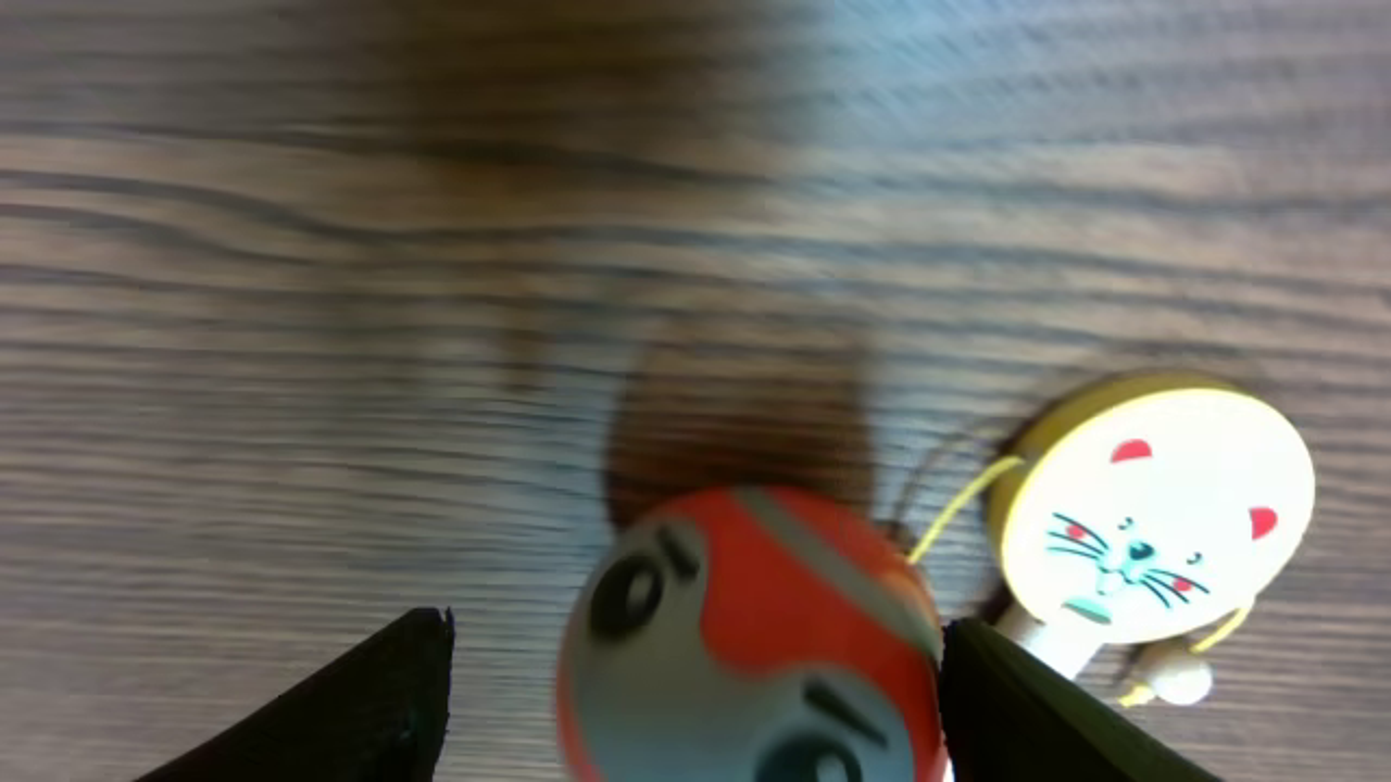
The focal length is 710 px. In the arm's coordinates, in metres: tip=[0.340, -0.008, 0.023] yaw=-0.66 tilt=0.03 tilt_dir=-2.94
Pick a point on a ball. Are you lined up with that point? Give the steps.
Ball: at (750, 641)
Where the gripper would land: (694, 643)
Error right in the image ≈ 0.007 m
Error up in the image ≈ 0.008 m
Image right, in the arm's axes = (cos(yaw), sin(yaw)) = (cos(-0.66), sin(-0.66)) = (0.790, -0.613)
Image up, in the arm's axes = (-sin(yaw), cos(yaw)) = (0.613, 0.790)
Move = error right × image right + error up × image up = 0.007 × (0.790, -0.613) + 0.008 × (0.613, 0.790) = (0.010, 0.002) m
Target = tip + move = (0.340, -0.008) + (0.010, 0.002) = (0.350, -0.006) m
Distance to move = √(0.010² + 0.002²) = 0.010 m
Lined up (within 0.02 m)? 0.010 < 0.02, so yes
